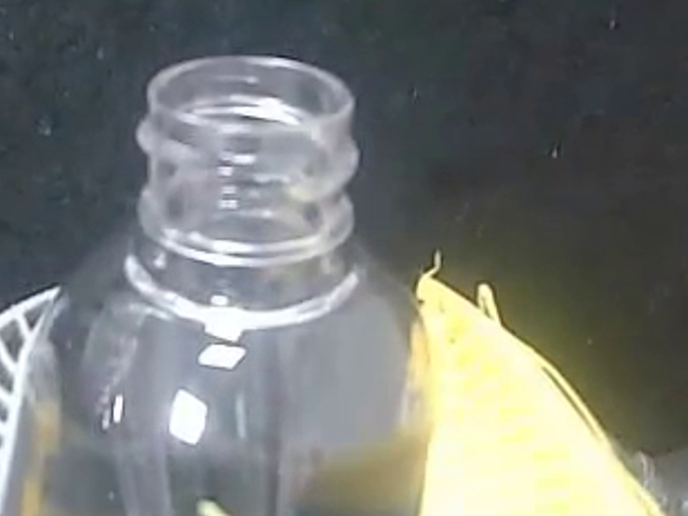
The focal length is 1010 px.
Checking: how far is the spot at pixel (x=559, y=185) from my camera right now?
It's 22.1 cm away.
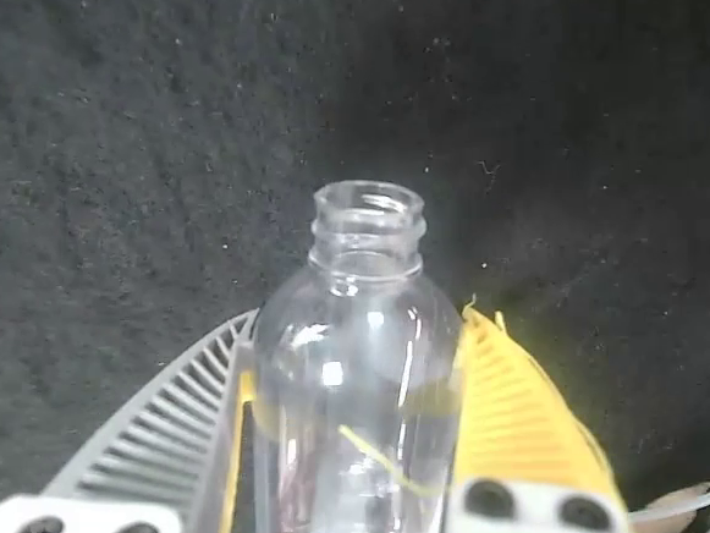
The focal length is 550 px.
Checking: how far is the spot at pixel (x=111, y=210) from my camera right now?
It's 15.9 cm away.
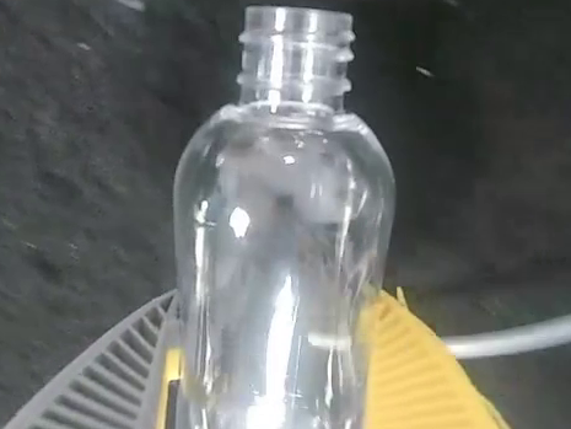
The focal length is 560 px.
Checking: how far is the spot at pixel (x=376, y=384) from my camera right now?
It's 10.2 cm away.
